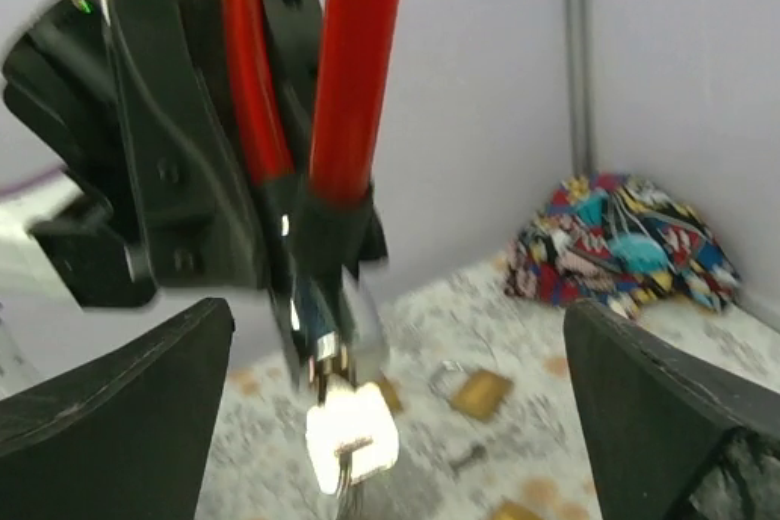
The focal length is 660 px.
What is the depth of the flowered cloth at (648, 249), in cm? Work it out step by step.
True size ~ 27.5 cm
Opposite edges: (525, 227), (730, 264)
Apparent size = sqrt((730 - 525)**2 + (264 - 227)**2) = 208 px
Depth = focal length * true size / apparent size = 660 * 27.5 / 208 = 87.3 cm
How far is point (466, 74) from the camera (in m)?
0.920
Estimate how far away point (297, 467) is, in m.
0.752
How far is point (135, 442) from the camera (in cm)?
9.5
